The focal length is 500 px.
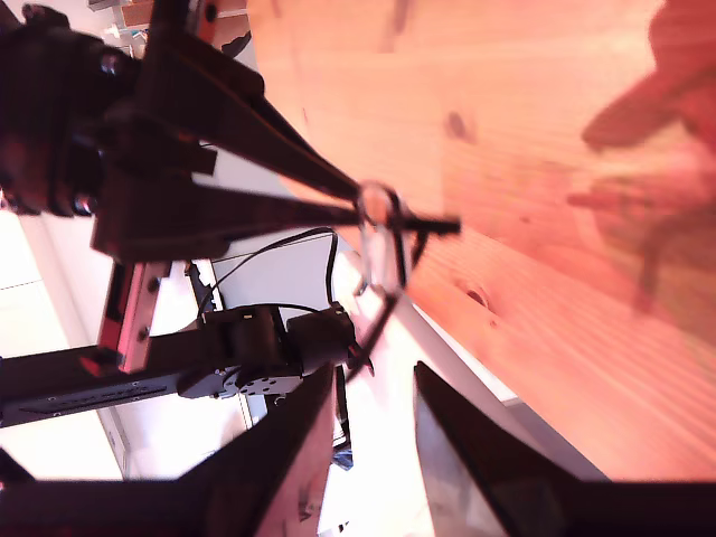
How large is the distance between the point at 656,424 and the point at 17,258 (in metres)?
2.617

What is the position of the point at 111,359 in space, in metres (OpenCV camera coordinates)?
(-0.098, 0.034, 0.196)

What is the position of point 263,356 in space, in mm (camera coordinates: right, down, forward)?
(-96, 80, 474)

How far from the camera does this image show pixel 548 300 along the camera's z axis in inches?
9.28

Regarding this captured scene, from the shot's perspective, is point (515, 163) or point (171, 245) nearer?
point (171, 245)

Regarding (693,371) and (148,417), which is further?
(148,417)

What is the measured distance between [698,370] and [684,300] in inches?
0.95

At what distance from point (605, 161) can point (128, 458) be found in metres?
3.014

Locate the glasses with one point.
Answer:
[380,235]

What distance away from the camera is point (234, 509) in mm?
61

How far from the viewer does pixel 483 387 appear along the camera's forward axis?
33.4cm

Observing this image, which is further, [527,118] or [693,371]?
[527,118]

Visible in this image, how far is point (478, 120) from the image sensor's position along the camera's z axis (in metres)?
0.256

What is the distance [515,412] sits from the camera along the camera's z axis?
0.297 meters

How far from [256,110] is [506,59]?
0.113 metres

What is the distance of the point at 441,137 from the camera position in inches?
11.59

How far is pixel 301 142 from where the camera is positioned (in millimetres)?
176

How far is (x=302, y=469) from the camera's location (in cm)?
9.3
